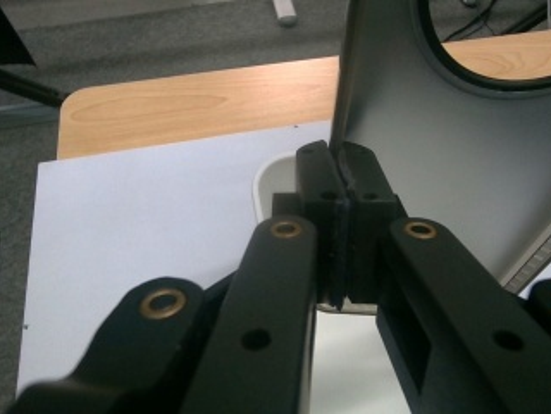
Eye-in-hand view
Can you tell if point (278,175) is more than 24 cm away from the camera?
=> no
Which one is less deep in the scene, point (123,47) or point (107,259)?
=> point (107,259)
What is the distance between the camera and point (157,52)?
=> 129.3 cm
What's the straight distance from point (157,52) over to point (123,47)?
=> 12.1 cm
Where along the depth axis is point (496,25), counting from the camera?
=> 136.4 cm
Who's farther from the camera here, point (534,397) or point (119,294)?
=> point (119,294)
